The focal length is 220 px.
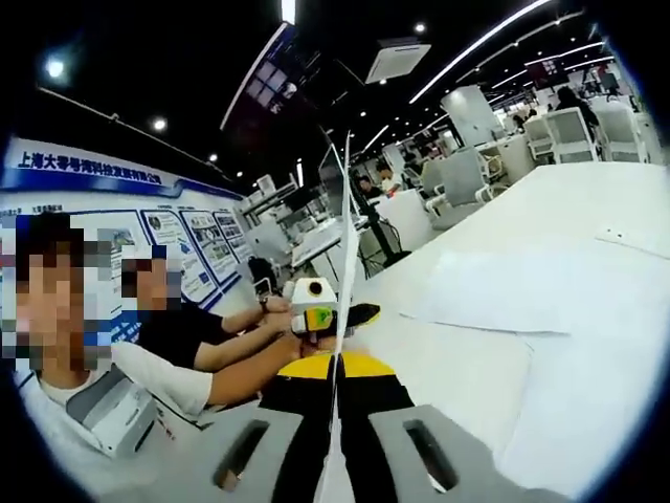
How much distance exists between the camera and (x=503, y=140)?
2466 mm

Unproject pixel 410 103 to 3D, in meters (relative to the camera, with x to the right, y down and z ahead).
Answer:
(1.946, -3.891, 4.453)

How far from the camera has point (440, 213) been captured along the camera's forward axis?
1.982 meters

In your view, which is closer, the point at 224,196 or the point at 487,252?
the point at 487,252

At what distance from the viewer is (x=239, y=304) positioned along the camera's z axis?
8.731 feet

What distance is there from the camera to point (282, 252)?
432.1cm

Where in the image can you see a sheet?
[347,267]

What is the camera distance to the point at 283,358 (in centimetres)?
37.6

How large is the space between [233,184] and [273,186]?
3.681 ft

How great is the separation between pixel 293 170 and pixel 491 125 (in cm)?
528.0

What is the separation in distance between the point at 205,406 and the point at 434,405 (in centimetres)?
44.2

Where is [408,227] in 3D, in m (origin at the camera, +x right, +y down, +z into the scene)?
(0.705, -0.253, 2.024)

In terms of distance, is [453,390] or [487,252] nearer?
[453,390]

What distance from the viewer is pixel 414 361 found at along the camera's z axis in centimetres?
25.7

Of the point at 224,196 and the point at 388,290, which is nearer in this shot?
the point at 388,290

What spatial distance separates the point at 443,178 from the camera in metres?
1.907

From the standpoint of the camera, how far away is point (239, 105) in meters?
0.671

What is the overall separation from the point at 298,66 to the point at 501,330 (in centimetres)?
81.3
